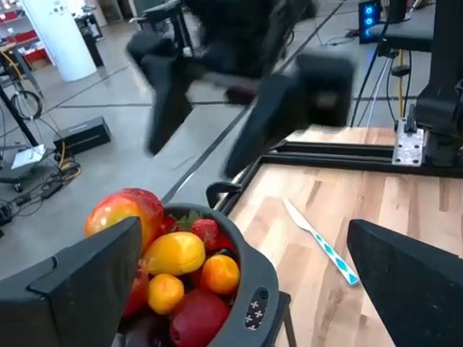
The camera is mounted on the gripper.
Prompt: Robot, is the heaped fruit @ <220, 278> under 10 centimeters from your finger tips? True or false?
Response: False

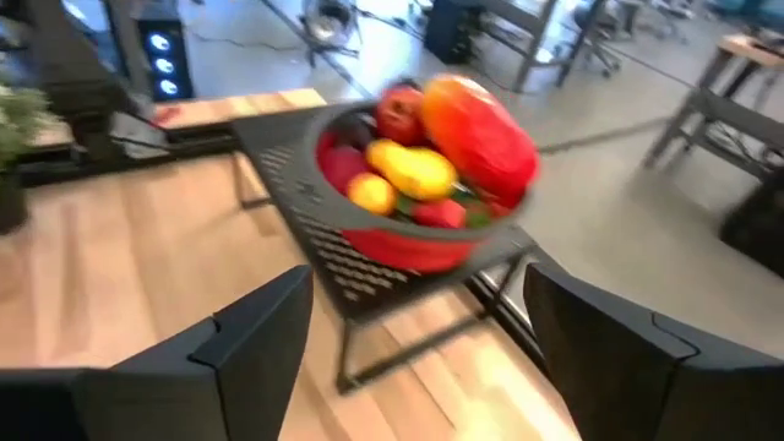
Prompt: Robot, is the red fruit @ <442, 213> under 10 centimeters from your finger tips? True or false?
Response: False

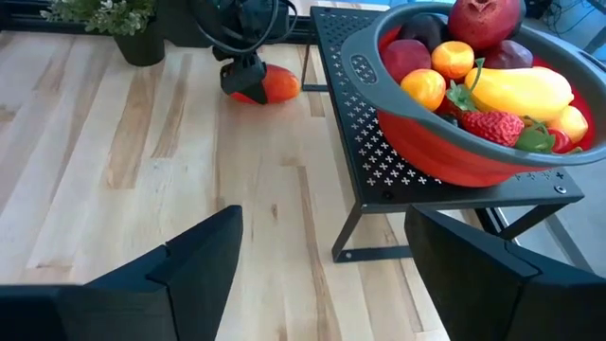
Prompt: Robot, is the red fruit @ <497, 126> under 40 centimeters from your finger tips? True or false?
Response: True

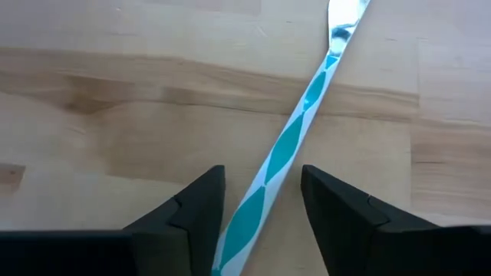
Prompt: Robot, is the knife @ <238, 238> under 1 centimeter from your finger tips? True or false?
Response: False

